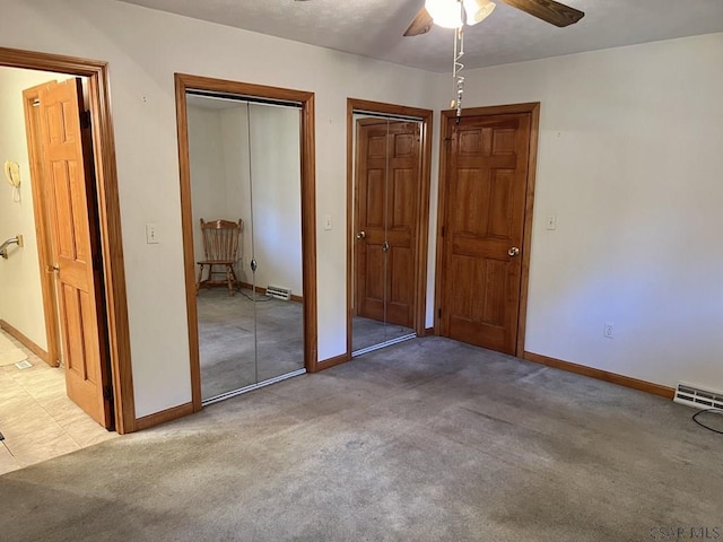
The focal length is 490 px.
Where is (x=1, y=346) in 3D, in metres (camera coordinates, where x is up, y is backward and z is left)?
(-0.68, -4.48, 3.26)

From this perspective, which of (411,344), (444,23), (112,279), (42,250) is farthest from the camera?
(411,344)

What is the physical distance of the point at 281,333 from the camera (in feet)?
12.7

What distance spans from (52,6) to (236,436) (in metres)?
2.48

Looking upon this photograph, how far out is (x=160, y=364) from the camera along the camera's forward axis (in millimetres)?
3068

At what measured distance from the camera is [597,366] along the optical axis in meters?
3.92

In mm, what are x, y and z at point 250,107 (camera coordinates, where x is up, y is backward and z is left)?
(1111, -3361, 757)

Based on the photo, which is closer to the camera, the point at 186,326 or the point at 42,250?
the point at 186,326

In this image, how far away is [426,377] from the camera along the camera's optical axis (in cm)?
390

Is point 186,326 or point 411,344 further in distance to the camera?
point 411,344

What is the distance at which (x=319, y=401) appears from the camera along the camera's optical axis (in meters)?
3.46

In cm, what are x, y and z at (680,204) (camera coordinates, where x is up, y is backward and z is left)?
(46, -340, -220)

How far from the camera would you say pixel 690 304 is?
3.44m

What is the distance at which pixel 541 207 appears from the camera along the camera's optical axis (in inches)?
161

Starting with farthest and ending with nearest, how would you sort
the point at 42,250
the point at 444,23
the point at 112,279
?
the point at 42,250
the point at 112,279
the point at 444,23

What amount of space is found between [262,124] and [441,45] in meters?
1.40

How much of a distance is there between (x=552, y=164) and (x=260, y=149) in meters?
2.31

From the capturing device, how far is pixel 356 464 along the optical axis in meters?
2.69

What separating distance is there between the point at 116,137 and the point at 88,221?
0.51 metres

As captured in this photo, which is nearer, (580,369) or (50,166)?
(50,166)

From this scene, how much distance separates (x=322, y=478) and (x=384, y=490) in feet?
1.09

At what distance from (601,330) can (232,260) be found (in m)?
2.87

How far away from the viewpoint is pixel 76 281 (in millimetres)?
3078
